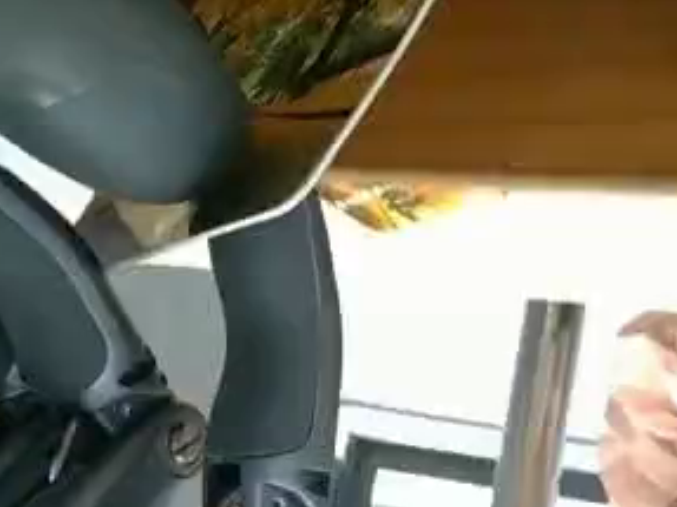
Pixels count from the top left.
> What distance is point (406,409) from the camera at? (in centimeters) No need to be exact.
About 333 cm
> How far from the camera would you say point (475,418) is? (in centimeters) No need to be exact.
About 330 cm
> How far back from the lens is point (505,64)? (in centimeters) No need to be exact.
About 15 cm
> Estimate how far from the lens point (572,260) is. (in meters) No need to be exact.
About 0.49 m
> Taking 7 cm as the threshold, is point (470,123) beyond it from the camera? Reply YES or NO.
YES
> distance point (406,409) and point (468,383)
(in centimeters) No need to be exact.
About 37 cm
